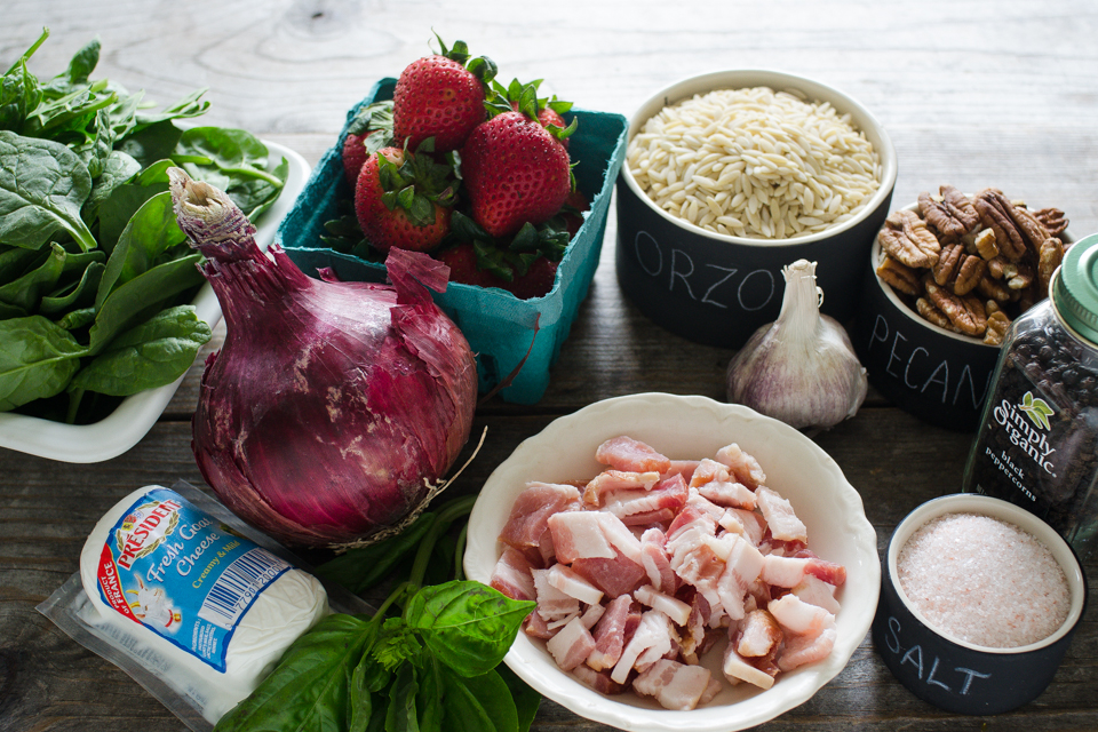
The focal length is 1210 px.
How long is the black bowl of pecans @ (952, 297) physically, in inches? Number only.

3.3

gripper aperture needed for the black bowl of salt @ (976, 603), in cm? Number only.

6.9

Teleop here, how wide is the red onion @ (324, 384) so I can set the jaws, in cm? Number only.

9.1

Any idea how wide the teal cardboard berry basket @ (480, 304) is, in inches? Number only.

4.2

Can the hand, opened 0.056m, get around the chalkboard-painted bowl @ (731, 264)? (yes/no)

No

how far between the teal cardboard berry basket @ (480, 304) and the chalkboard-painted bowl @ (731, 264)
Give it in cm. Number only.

9.7

